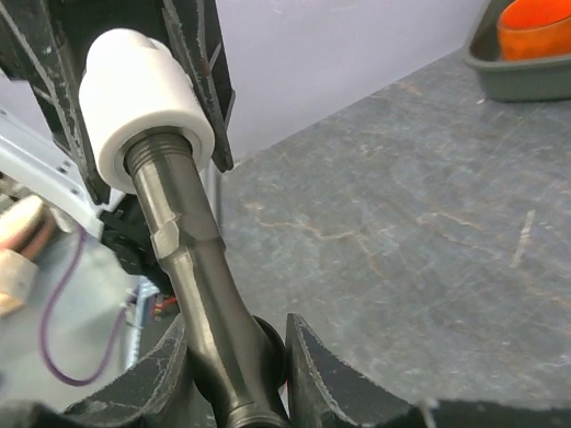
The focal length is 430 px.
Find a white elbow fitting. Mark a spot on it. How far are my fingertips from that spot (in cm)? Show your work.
Where the fingertips would meet: at (245, 323), depth ≈ 14.9 cm
White elbow fitting: at (137, 92), depth ≈ 12.7 cm
Ahead = object depth − fingertip depth = 12.7 − 14.9 = -2.2 cm
Right of the fingertips ≈ -3.2 cm
Down from the fingertips ≈ -7.2 cm
Total distance = √(ahead² + right² + down²) = √((-2.2)² + (-3.2)² + (-7.2)²) = 8.2 cm
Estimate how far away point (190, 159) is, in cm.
13.2
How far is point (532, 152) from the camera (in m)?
0.435
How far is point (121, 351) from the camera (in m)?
0.557
